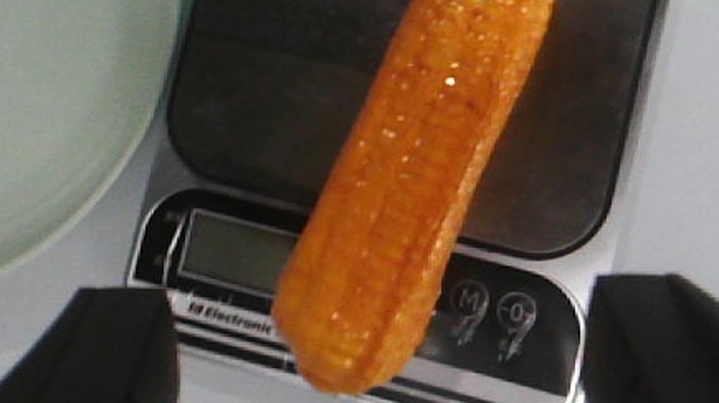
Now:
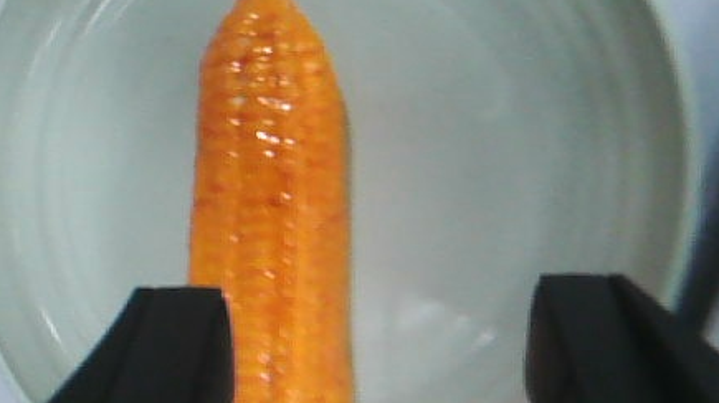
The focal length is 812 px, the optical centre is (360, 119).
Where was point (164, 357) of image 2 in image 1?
on the gripper
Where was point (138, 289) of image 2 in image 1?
on the gripper
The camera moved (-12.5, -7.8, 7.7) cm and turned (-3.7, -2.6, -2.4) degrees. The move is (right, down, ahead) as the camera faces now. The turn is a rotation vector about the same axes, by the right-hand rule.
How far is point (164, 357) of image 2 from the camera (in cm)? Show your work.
In image 1: it moves with the camera, so can't triangulate
Depth by eye ≈ 9.2 cm
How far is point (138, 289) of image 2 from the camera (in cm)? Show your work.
In image 1: it moves with the camera, so can't triangulate
Depth by eye ≈ 10.6 cm
